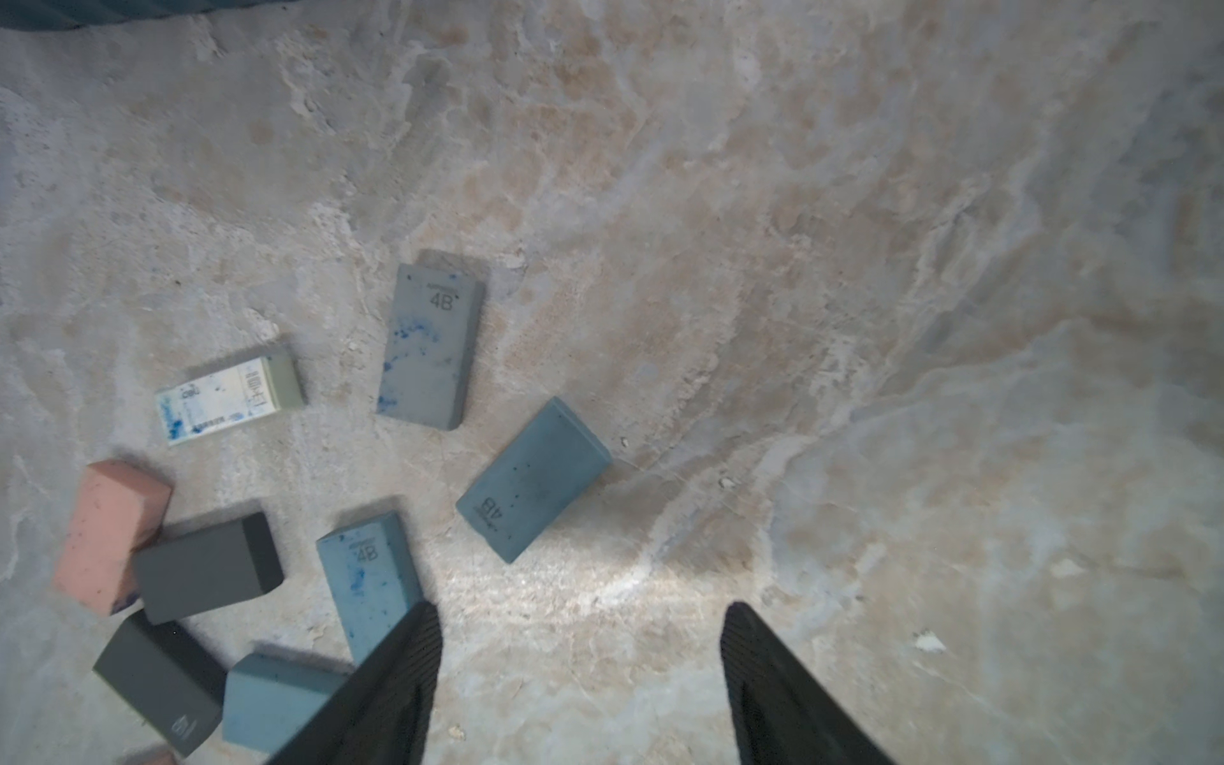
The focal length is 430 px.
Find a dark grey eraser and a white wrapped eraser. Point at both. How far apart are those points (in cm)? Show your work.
Dark grey eraser: pixel (206, 567), depth ≈ 14.3 cm
White wrapped eraser: pixel (228, 396), depth ≈ 13.5 cm
Gap across the image ≈ 5.5 cm
Depth gap = 14.3 - 13.5 = 0.8 cm
Distance = √(gap across the image² + depth gap²) = √(5.5² + 0.8²) = 5.6 cm
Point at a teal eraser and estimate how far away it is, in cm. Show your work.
Position in the image: (532, 480)
Edges: (479, 534), (586, 426)
Apparent span = √((586 - 479)² + (534 - 426)²) = 152 px
Actual span ≈ 4.5 cm
Distance from the camera = focal length · actual span / apparent span = 430 · 4.5 / 152 = 12.7 cm
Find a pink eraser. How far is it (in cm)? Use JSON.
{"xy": [109, 533], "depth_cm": 14.6}
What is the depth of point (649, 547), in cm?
13.7
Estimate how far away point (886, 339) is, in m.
0.126
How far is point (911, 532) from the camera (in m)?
0.129
